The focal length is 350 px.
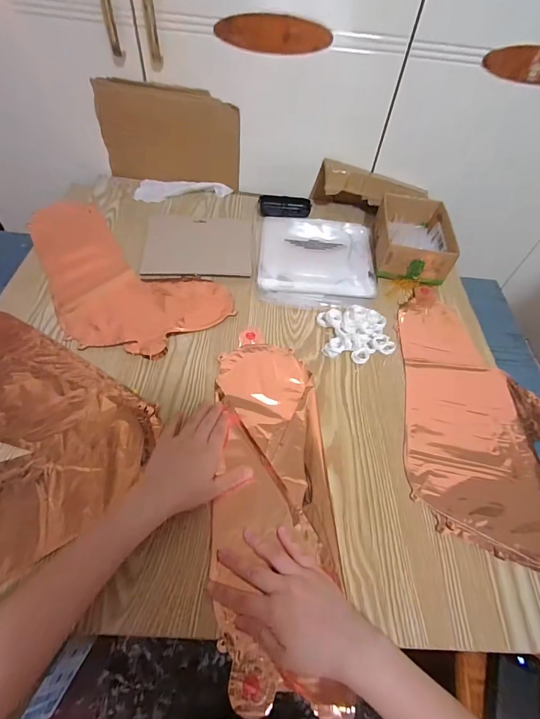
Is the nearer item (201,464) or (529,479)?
(201,464)

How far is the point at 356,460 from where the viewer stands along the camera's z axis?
45.5cm

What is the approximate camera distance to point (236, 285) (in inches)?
24.68

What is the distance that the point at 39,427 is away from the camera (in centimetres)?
45.0

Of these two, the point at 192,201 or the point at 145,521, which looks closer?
the point at 145,521

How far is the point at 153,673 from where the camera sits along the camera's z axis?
402 mm

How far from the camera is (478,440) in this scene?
48.7 centimetres

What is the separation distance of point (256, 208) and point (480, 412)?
58.7 centimetres

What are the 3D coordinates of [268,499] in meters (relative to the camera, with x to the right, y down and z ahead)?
(-0.002, 0.163, 0.413)

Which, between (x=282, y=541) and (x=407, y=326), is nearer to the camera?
(x=282, y=541)

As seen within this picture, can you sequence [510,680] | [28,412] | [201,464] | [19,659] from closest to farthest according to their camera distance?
[19,659]
[201,464]
[28,412]
[510,680]

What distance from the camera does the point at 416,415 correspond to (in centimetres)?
50.2

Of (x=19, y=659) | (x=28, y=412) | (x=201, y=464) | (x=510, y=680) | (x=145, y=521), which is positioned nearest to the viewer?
(x=19, y=659)

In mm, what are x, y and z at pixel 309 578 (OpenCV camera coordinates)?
(39, 215, 349)

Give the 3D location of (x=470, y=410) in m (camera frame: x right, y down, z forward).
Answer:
(0.290, 0.074, 0.513)

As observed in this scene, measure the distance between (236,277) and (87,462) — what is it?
0.381 metres

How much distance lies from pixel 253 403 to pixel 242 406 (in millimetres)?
15

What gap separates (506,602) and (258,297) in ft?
1.677

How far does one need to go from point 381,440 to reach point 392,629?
0.203 meters

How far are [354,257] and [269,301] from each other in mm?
199

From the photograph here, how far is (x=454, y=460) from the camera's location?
0.467m

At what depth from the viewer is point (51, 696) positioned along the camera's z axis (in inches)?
32.13

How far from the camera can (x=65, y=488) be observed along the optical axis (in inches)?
16.10
